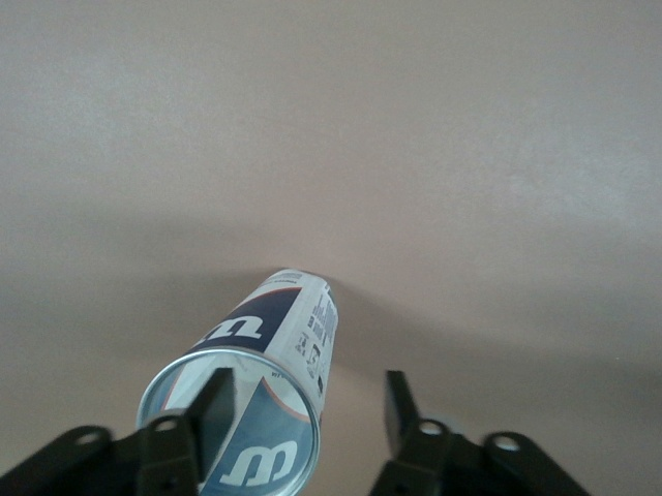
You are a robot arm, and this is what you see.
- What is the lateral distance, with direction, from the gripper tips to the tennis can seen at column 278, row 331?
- Left by 1.5 centimeters
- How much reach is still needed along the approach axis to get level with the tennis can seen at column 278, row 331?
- Roughly 2.4 centimeters
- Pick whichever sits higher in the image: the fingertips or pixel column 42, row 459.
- The fingertips
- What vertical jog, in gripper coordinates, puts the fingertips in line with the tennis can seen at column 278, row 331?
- Up by 2.4 centimeters
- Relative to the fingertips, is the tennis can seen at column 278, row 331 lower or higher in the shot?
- Higher
